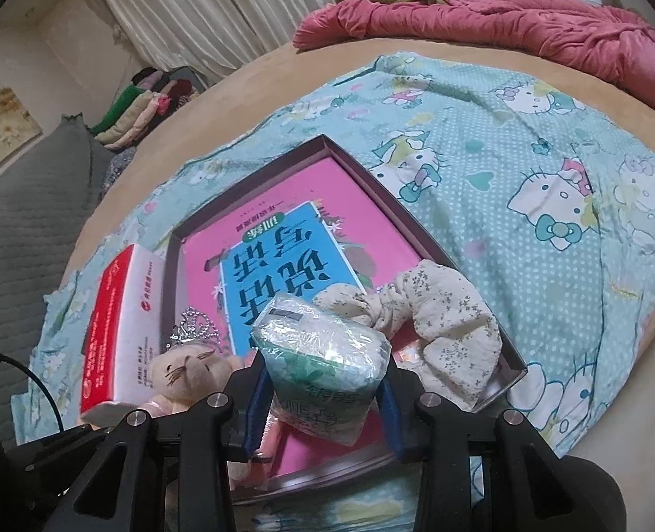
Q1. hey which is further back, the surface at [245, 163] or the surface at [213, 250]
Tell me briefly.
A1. Farther: the surface at [245, 163]

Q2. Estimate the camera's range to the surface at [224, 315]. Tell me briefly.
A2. About 23.9 cm from the camera.

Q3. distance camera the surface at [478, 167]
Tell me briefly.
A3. 21.8 cm or so.

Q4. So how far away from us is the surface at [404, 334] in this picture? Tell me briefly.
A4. 16.1 cm.

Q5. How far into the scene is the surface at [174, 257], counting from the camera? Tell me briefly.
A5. 29.6 cm.

